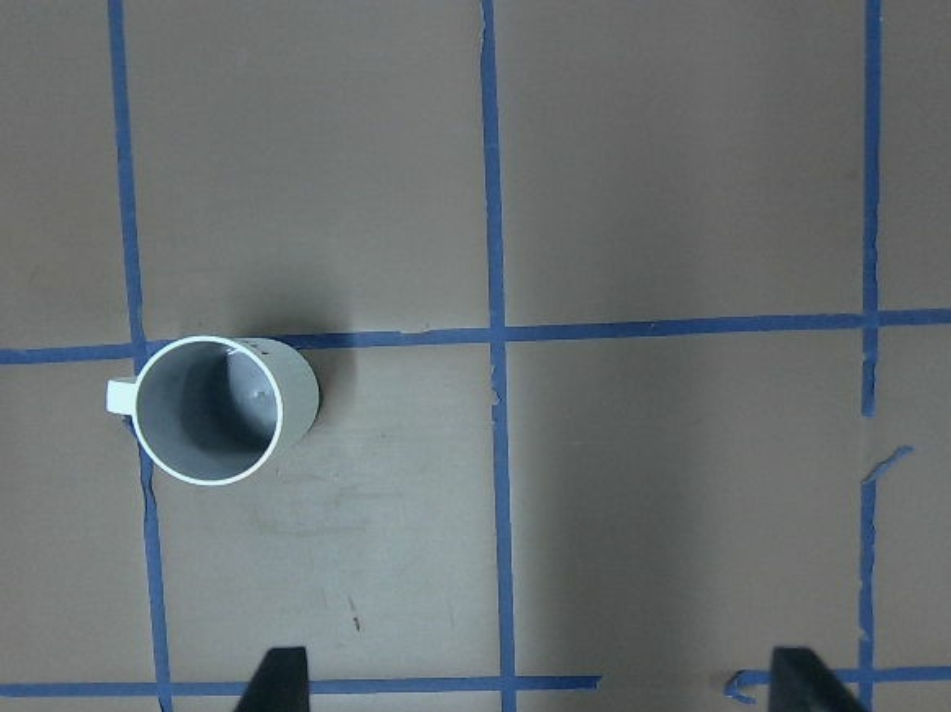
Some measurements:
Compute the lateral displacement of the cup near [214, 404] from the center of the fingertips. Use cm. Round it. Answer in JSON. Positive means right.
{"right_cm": -19}
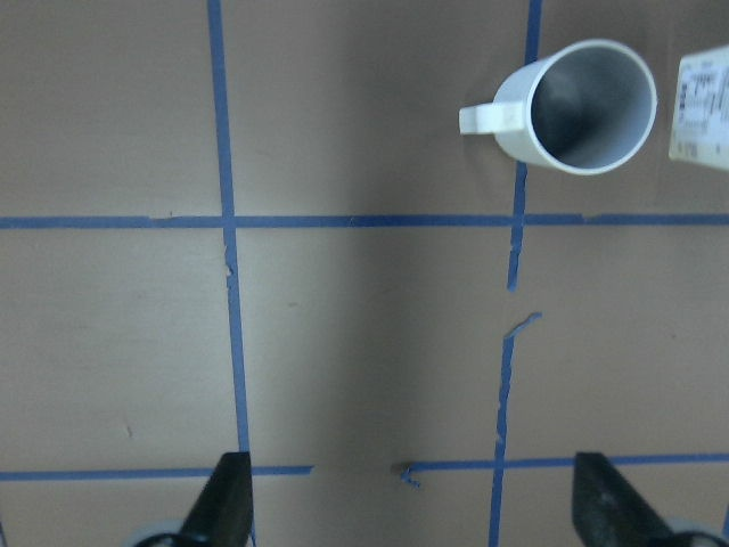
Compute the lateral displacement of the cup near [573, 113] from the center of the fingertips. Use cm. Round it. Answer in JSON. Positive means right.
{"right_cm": 15}
